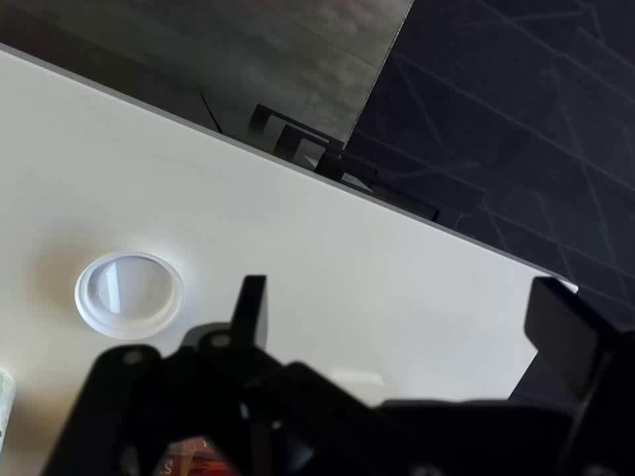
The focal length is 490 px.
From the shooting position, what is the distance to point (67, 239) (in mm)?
422

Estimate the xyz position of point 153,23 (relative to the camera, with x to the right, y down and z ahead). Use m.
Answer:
(-0.371, -0.487, 1.094)

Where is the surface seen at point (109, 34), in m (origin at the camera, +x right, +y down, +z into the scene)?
(-0.465, -0.455, 1.075)

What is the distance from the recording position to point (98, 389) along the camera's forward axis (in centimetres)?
9.6

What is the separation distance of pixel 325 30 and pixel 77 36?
0.57m

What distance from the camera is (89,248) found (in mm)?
430

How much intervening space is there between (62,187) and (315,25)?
3.101 ft

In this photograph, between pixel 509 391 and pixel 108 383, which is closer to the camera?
pixel 108 383

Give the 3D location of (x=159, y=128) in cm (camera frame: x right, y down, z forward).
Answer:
(-13.5, -9.3, 41.0)

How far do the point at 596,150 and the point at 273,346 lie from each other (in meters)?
1.41

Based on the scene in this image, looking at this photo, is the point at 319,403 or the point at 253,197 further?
the point at 253,197

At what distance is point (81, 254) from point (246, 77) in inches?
34.02

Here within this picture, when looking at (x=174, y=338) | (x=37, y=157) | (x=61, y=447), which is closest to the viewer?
(x=61, y=447)

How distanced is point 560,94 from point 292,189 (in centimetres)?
126.0

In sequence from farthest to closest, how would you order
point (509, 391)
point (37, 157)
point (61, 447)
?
point (509, 391) → point (37, 157) → point (61, 447)

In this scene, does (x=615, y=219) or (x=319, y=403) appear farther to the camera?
(x=615, y=219)

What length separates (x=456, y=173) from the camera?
1.44 m

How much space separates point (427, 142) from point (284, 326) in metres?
1.00

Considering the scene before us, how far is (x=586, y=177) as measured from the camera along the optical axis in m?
1.56

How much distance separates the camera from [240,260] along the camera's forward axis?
474 millimetres

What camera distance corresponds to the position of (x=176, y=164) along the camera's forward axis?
1.393ft

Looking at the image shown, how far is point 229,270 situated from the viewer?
474 millimetres

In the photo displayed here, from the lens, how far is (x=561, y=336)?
14.1 cm
